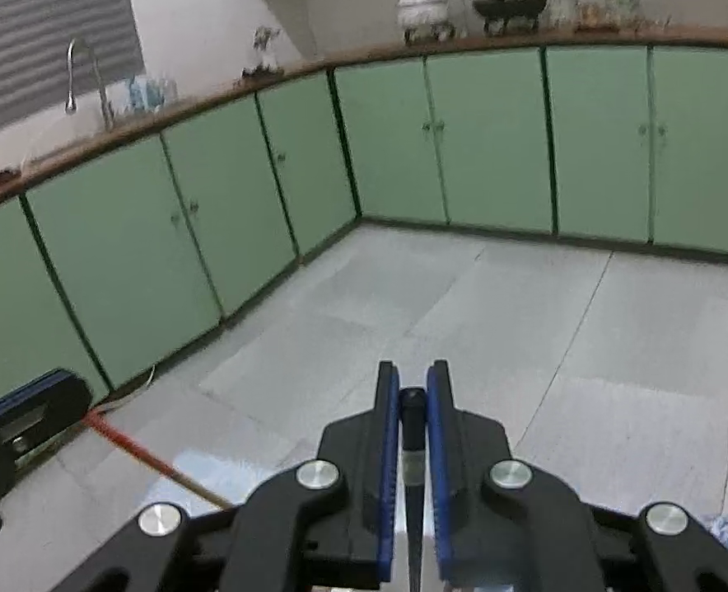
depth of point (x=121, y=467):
1.28 m
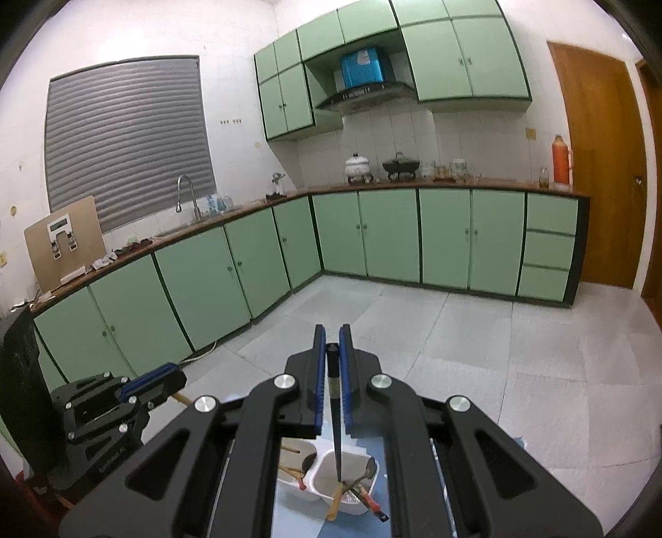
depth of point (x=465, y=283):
1.61 m
